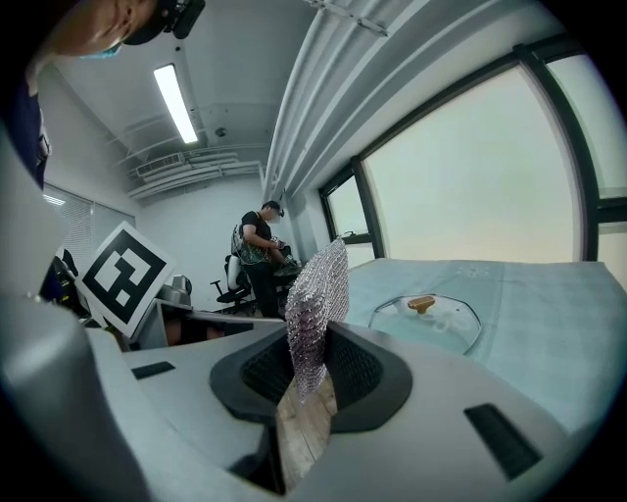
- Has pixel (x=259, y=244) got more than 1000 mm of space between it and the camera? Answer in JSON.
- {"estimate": true}
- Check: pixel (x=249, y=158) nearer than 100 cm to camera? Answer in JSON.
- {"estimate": false}
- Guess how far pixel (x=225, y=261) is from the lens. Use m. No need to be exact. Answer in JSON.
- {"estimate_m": 2.61}
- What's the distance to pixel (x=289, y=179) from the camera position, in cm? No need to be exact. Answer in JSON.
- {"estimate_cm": 217}
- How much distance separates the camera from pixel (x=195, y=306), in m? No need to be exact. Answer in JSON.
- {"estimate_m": 2.35}
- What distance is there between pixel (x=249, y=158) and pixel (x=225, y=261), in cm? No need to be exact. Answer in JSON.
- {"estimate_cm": 209}
